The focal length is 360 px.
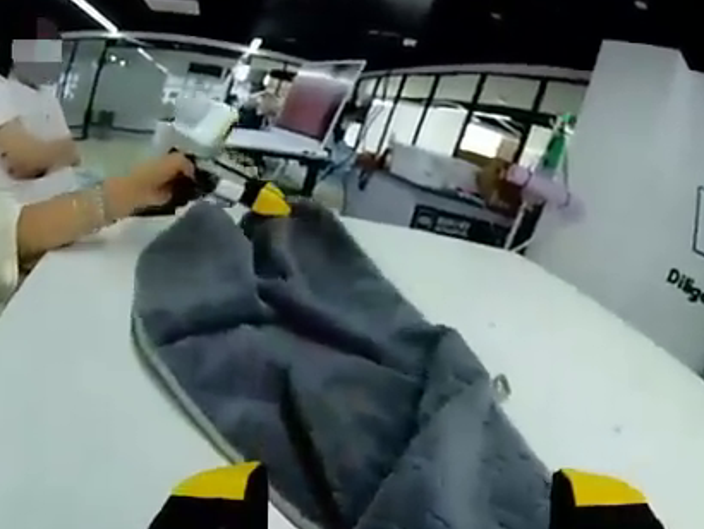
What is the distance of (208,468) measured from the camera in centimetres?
17.1

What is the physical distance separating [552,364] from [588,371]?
75mm

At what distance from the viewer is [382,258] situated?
0.63 metres

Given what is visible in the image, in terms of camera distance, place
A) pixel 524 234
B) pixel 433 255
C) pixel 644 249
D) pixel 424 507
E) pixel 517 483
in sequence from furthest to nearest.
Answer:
pixel 524 234 → pixel 644 249 → pixel 433 255 → pixel 517 483 → pixel 424 507

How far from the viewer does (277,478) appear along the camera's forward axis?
0.18 m

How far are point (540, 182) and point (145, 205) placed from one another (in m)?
2.28

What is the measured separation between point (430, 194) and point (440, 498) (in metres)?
2.34

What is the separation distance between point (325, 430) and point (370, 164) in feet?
9.21

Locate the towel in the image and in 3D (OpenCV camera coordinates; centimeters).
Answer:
(347,376), at (-0.4, 8.5, 26.8)

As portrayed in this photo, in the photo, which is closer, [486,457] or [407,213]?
[486,457]

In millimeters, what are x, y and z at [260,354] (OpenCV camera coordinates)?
(-72, 68, 269)

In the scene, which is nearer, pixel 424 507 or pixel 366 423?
pixel 424 507

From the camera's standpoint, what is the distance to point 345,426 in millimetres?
217

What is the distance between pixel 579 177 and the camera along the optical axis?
2333 millimetres

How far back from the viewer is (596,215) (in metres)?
2.22

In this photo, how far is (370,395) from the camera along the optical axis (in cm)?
25.4

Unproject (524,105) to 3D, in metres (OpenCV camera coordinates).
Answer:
(1.937, -1.941, 3.650)

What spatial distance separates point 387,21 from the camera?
0.69 metres
